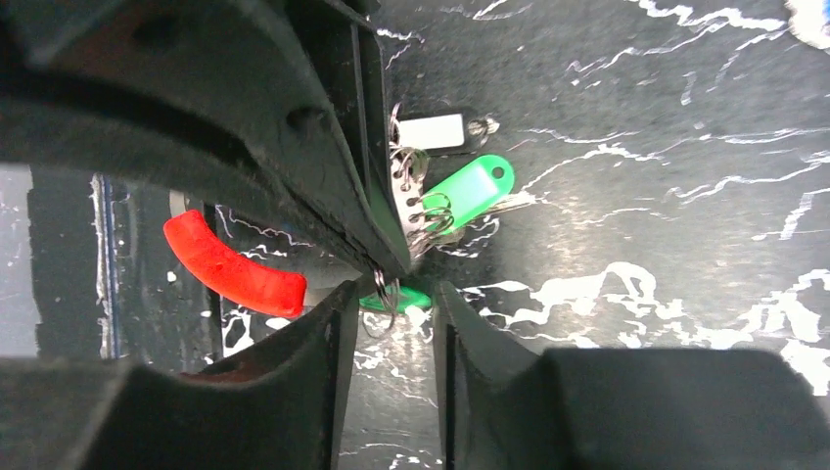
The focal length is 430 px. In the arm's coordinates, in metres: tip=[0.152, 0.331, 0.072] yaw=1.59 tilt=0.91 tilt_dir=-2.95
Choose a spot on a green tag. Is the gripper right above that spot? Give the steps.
Green tag: pixel (471, 186)
Spot straight below the gripper: (424, 277)
Offset right in the image ~ 0.026 m
Offset up in the image ~ 0.041 m
Image right, in the arm's axes = (cos(yaw), sin(yaw)) = (cos(1.59), sin(1.59)) = (-0.019, 1.000)
Image up, in the arm's axes = (-sin(yaw), cos(yaw)) = (-1.000, -0.019)
Move = offset right * image right + offset up * image up = 0.026 * (-0.019, 1.000) + 0.041 * (-1.000, -0.019) = (-0.041, 0.025) m
Target = tip + move = (0.152, 0.331) + (-0.041, 0.025) = (0.111, 0.356) m
Distance to move = sqrt((-0.041)**2 + 0.025**2) = 0.048 m
Lined up (within 0.02 m)? 0.048 >= 0.02, so no
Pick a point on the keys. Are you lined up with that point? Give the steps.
Keys: pixel (408, 201)
Spot straight below the gripper: (424, 277)
Offset right in the image ~ 0.001 m
Offset up in the image ~ 0.034 m
Image right, in the arm's axes = (cos(yaw), sin(yaw)) = (cos(1.59), sin(1.59)) = (-0.019, 1.000)
Image up, in the arm's axes = (-sin(yaw), cos(yaw)) = (-1.000, -0.019)
Move = offset right * image right + offset up * image up = 0.001 * (-0.019, 1.000) + 0.034 * (-1.000, -0.019) = (-0.034, 0.000) m
Target = tip + move = (0.152, 0.331) + (-0.034, 0.000) = (0.118, 0.331) m
Distance to move = sqrt((-0.034)**2 + 0.000**2) = 0.034 m
Lined up (within 0.02 m)? 0.034 >= 0.02, so no
